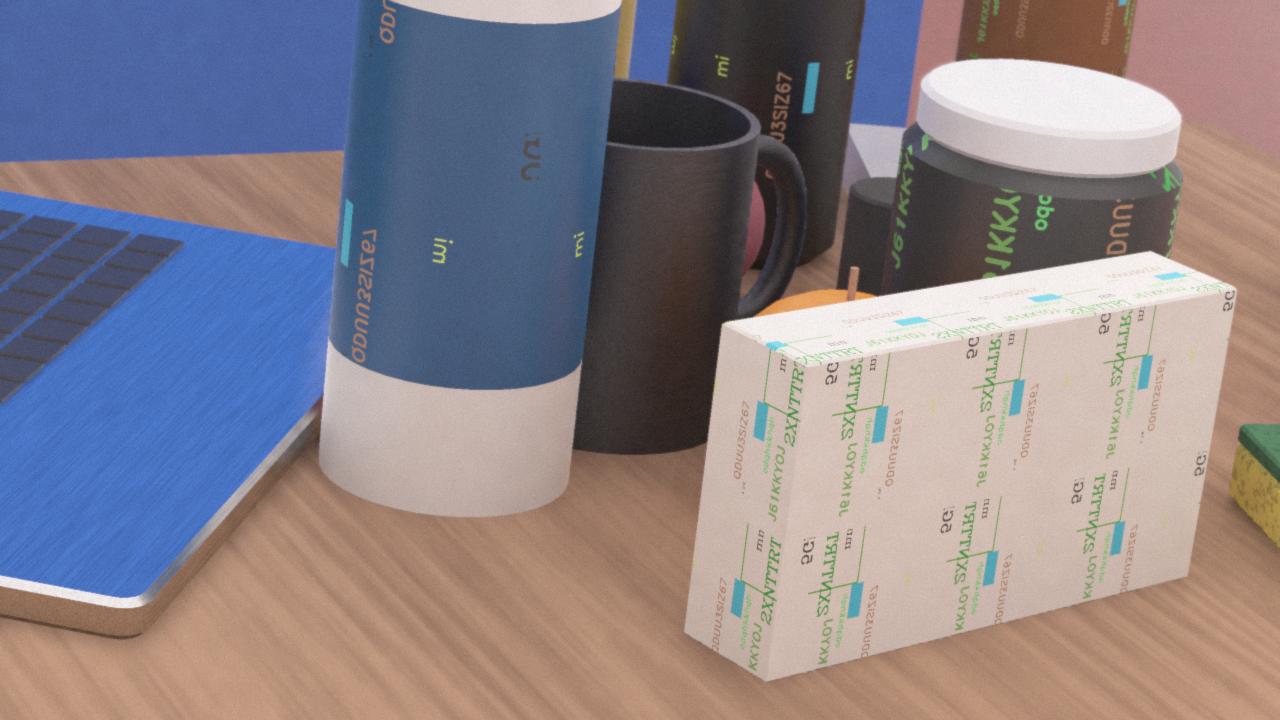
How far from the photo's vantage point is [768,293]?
118.7cm

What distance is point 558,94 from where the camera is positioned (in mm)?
1029

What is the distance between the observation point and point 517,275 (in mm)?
1044

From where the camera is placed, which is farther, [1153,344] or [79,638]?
[1153,344]

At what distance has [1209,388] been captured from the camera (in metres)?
1.06

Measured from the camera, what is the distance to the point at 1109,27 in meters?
1.38

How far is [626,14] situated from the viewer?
1.34 meters

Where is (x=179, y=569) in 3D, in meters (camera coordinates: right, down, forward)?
(-0.125, 0.057, 0.984)

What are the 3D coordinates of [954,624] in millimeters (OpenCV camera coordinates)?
(88, 74, 1021)

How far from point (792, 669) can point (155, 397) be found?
0.23 meters

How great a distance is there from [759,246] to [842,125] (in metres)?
0.07

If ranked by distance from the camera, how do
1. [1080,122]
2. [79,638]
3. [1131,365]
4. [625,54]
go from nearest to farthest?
1. [79,638]
2. [1131,365]
3. [1080,122]
4. [625,54]

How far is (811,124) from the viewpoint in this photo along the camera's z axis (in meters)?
1.29

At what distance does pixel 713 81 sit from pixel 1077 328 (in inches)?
12.10

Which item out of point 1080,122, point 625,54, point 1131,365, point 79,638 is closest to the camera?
point 79,638

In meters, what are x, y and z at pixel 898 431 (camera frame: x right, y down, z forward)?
(0.070, 0.019, 0.979)

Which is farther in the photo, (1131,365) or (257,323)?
(257,323)

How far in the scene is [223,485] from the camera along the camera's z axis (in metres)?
1.04

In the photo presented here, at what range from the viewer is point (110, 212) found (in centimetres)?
125.8

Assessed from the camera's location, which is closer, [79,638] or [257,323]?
[79,638]

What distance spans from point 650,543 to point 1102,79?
0.22 meters

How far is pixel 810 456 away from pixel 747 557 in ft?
0.12

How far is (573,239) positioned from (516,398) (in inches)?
1.94
